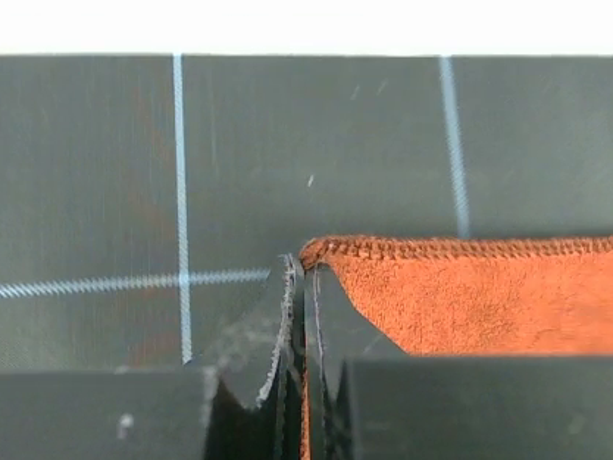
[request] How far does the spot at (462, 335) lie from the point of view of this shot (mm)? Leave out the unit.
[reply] 202
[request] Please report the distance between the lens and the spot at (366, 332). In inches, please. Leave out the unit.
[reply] 3.8
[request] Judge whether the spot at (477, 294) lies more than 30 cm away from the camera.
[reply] no
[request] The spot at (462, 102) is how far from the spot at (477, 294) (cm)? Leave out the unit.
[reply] 7.7
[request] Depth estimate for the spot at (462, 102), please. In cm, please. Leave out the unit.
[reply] 22.7
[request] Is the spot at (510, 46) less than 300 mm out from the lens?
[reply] yes
